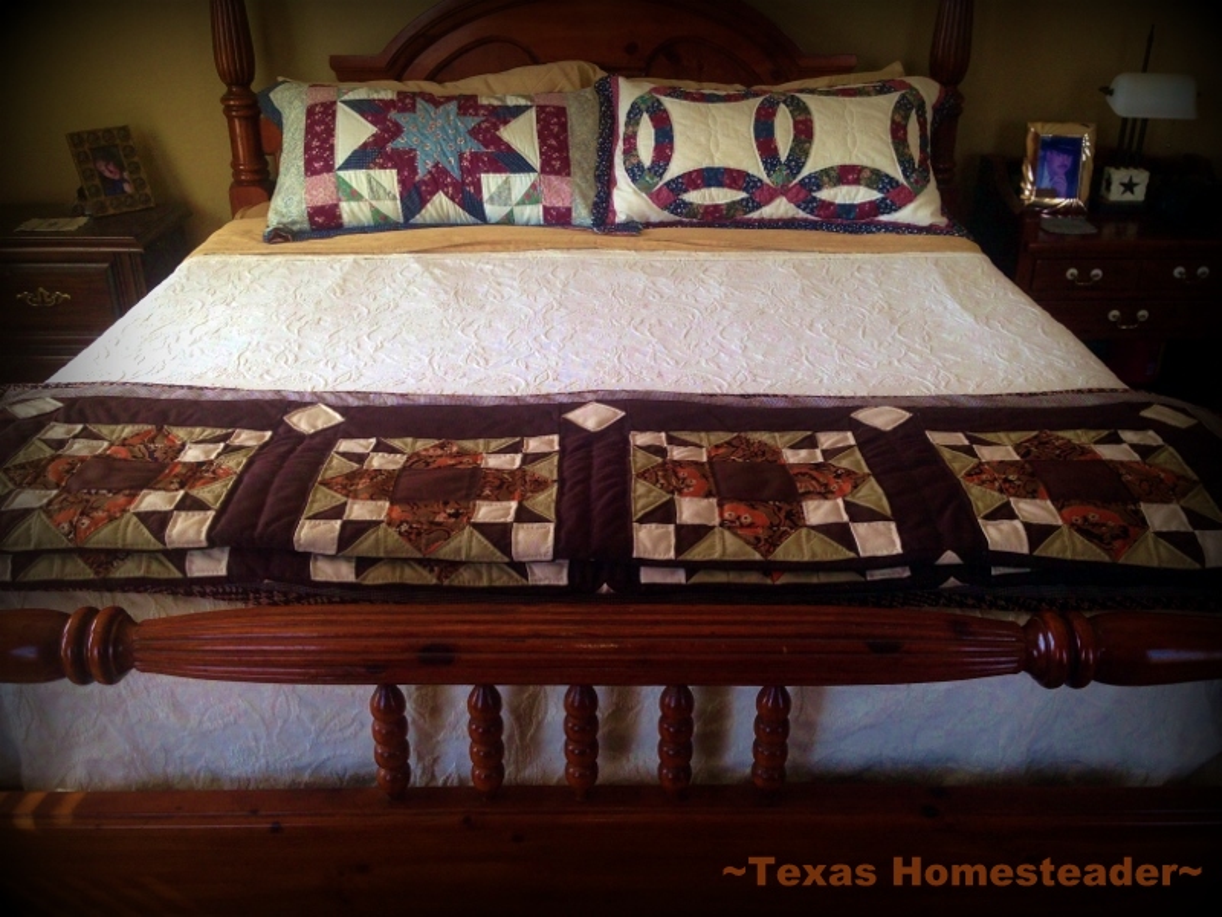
Q1. Am I right that the framed photograph seen at (1057, 165) is wider than 0.3 metres?
A1. Nope.

Q2. Give me a length estimate for the pillow seen at (767, 156).
A2. The overall length of the pillow seen at (767, 156) works out to 0.63 metres.

Q3. dist the pillow seen at (767, 156) to the table lamp seen at (1134, 123)?
A3. The pillow seen at (767, 156) and the table lamp seen at (1134, 123) are 0.95 metres apart.

Q4. Give me the range from the camera to the table lamp.
A4. The camera depth at the table lamp is 3.50 metres.

Q5. What depth would a depth sensor at the camera report for the framed photograph seen at (1057, 165)?
A5. The framed photograph seen at (1057, 165) is at a depth of 3.44 metres.

